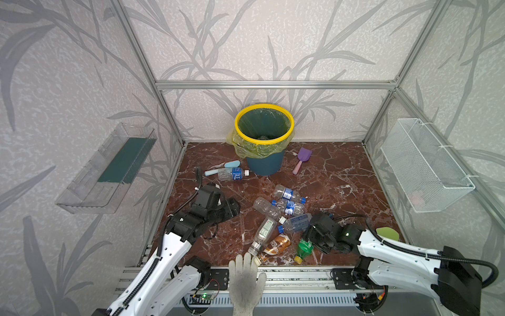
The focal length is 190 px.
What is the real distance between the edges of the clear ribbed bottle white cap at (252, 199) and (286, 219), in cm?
17.9
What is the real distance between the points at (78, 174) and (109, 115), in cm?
24.0
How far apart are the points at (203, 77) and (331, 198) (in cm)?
88.4
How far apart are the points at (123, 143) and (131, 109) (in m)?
0.156
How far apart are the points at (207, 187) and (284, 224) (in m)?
0.429
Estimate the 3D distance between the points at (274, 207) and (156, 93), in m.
0.818
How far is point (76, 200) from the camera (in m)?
0.585
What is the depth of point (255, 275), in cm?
76.1
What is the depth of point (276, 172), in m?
1.087
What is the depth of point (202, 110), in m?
1.108
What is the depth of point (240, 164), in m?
1.112
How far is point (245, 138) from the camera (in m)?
0.836
